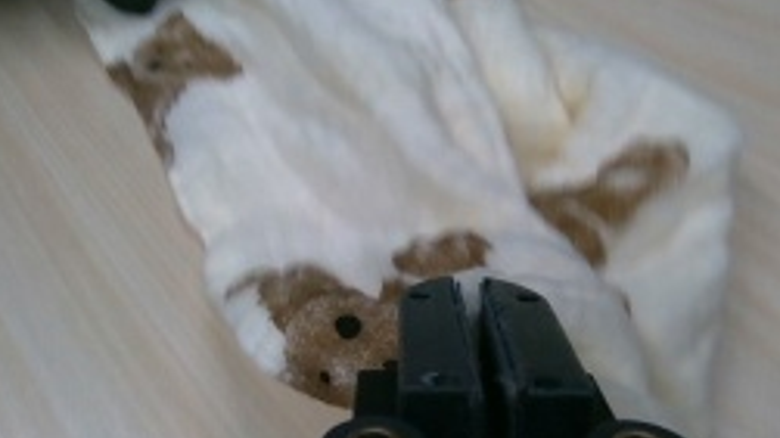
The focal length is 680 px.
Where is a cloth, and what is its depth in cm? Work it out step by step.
Position in the image: (408, 138)
Edges: (154, 136), (727, 186)
Size in the image = √((727 − 154)² + (186 − 136)²) = 575 px
Real size ≈ 16.4 cm
Distance from the camera = focal length × real size ÷ size in the image = 680 × 16.4 ÷ 575 = 19.4 cm
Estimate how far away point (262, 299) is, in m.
0.17
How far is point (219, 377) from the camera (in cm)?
16.9
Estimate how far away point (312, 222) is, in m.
0.19
